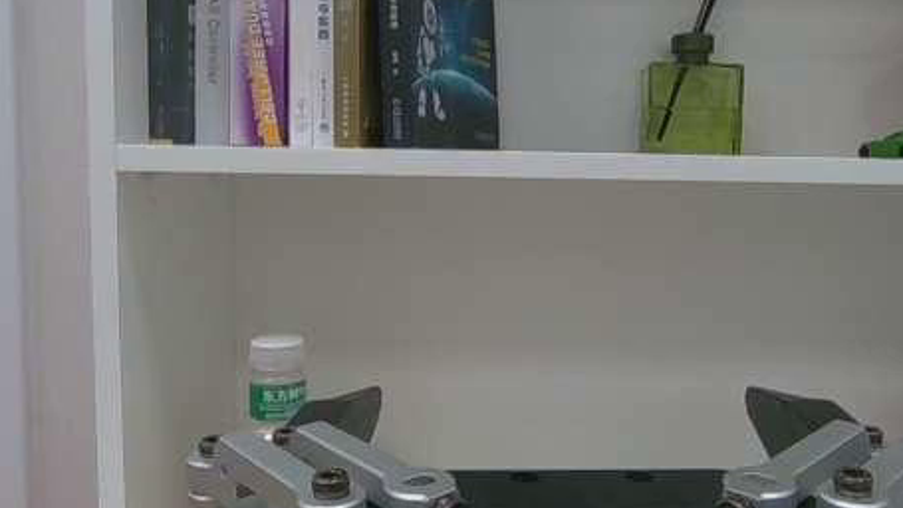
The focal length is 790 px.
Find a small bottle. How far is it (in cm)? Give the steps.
Location: (276, 356)
Edges: (249, 382), (304, 382)
Size in the image = 304 - 249 = 55 px
Physical size ≈ 4.0 cm
Depth = focal length · physical size / size in the image = 790 · 4.0 / 55 = 57.5 cm
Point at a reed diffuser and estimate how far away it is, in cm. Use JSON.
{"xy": [691, 112], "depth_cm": 73.6}
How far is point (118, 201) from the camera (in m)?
0.524
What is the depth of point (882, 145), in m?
0.617
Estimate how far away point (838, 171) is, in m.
0.530
